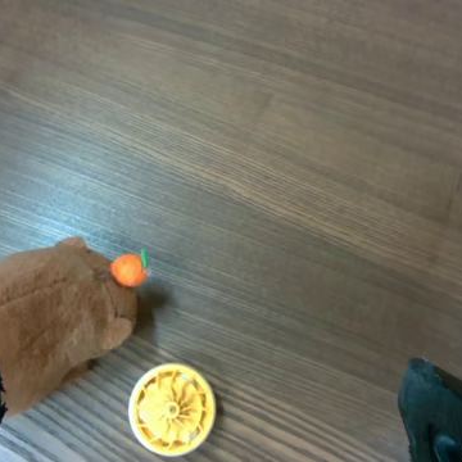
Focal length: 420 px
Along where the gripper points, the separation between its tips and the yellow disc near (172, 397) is 10.7 cm.
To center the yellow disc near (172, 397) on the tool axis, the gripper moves 1.8 cm left and 12.4 cm down.
